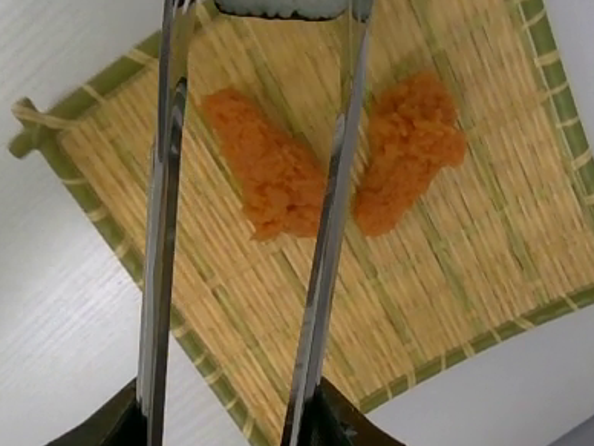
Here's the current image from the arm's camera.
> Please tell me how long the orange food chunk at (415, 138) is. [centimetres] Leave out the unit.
5.6
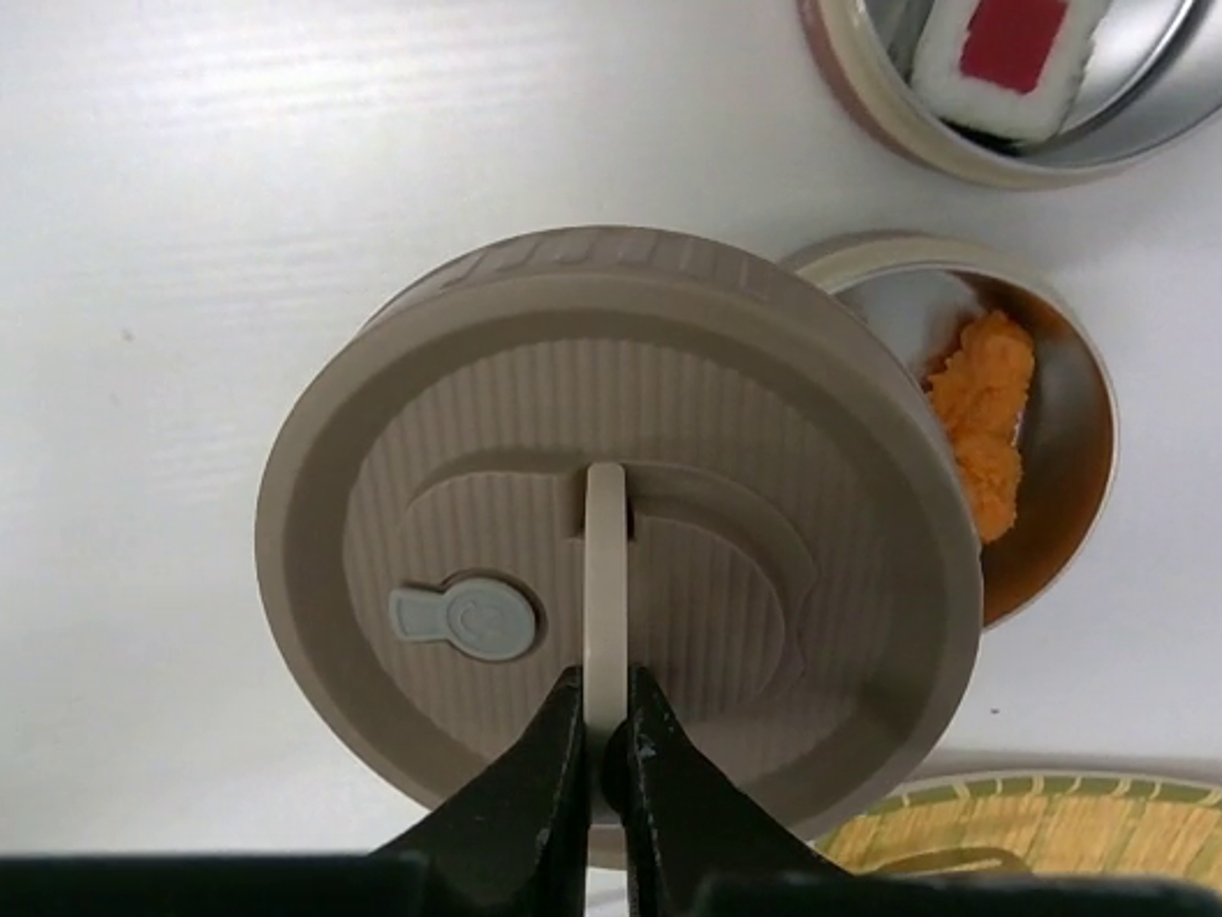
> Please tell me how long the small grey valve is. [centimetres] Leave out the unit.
2.4
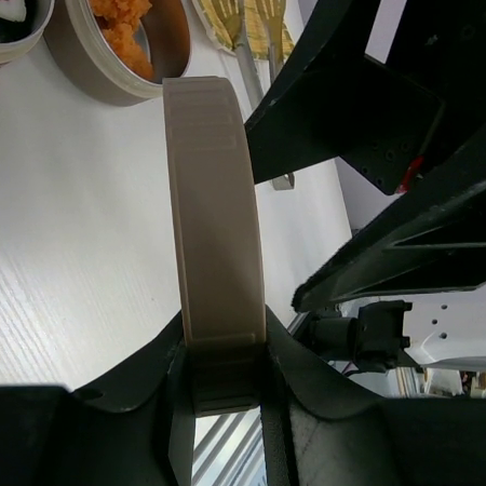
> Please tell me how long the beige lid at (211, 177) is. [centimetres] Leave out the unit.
9.2
